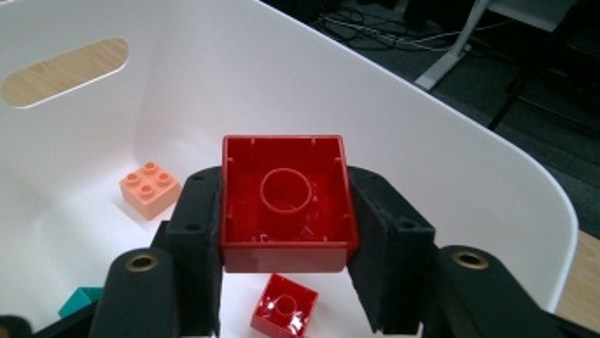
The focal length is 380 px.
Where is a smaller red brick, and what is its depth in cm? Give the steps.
Pixel: (282, 305)
Endpoints: (272, 336), (297, 282)
Apparent span = sqrt((297 - 272)^2 + (336 - 282)^2) = 60 px
Real span ≈ 3.5 cm
Distance from the camera = focal length * real span / apparent span = 380 * 3.5 / 60 = 22.2 cm
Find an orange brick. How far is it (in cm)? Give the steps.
Pixel: (149, 190)
Endpoints: (130, 204), (170, 173)
Apparent span = sqrt((170 - 130)^2 + (204 - 173)^2) = 51 px
Real span ≈ 3.7 cm
Distance from the camera = focal length * real span / apparent span = 380 * 3.7 / 51 = 27.6 cm
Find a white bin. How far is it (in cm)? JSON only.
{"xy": [420, 109], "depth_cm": 17.6}
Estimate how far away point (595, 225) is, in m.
1.16
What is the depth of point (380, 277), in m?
0.08
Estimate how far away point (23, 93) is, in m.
0.36
